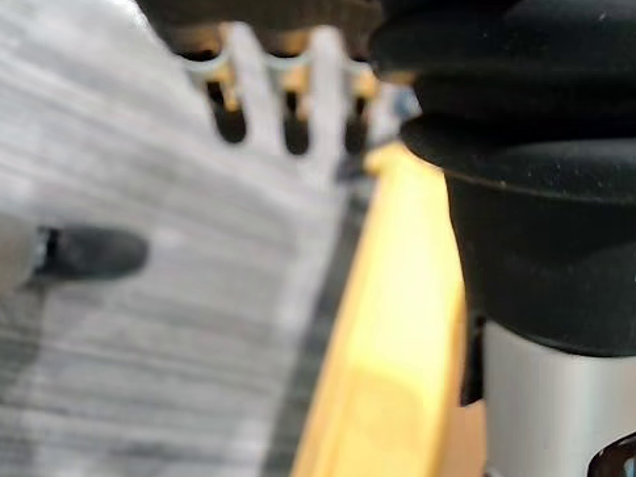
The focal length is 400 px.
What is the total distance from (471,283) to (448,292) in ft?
1.44

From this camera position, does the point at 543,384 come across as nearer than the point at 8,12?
Yes

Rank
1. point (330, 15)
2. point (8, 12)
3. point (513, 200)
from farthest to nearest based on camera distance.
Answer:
1. point (8, 12)
2. point (330, 15)
3. point (513, 200)

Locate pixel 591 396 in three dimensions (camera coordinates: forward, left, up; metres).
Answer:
(0.064, -0.043, -0.025)

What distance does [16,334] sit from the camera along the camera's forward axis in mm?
437

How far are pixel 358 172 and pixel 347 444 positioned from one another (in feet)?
1.34

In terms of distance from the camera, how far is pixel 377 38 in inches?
2.62

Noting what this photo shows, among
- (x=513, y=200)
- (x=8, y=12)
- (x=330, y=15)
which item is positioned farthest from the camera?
(x=8, y=12)

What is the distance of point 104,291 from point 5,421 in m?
0.17

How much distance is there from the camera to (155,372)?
499mm

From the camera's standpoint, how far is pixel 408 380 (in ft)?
1.48

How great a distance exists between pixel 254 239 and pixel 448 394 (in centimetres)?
32.0

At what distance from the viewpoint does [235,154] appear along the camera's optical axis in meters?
0.56

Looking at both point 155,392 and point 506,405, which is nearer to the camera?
point 506,405

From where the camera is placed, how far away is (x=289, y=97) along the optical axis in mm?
154

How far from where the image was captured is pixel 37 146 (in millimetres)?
451

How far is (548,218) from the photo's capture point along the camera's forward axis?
0.186ft

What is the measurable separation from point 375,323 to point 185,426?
0.28 metres

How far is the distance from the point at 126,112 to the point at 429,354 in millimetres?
476

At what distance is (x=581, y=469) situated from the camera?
0.237ft

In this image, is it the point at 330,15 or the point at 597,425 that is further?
the point at 330,15

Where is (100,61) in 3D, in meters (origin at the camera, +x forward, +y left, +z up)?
(0.485, 0.271, 0.221)

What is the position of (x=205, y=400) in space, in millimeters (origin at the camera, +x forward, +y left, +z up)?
(525, 148, -214)
